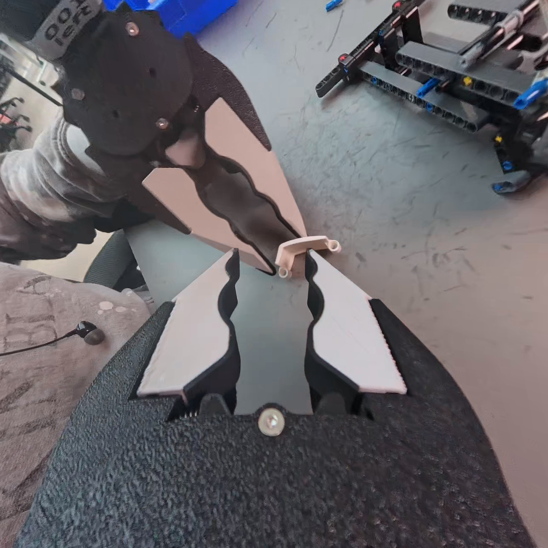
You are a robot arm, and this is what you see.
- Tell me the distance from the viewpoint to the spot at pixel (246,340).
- 18.7cm
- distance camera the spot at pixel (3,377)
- 13.2cm
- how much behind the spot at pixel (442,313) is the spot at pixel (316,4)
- 10.1cm
